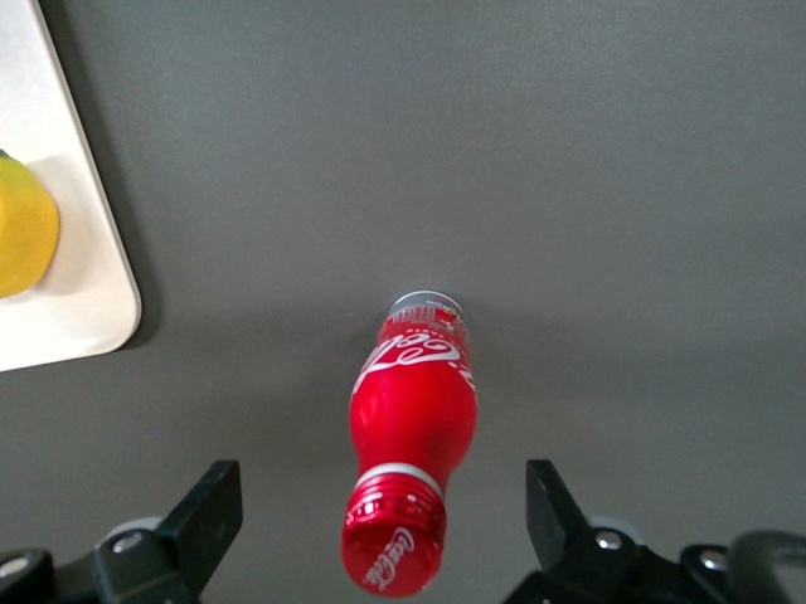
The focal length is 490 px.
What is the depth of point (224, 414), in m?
0.313
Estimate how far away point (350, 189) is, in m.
0.273
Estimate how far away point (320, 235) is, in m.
0.280
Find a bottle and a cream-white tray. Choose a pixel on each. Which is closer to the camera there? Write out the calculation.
Bottle: pixel (412, 403), depth ≈ 15.7 cm
Cream-white tray: pixel (79, 311), depth ≈ 29.5 cm
Depths: 15.7 < 29.5
Closer to the camera: bottle
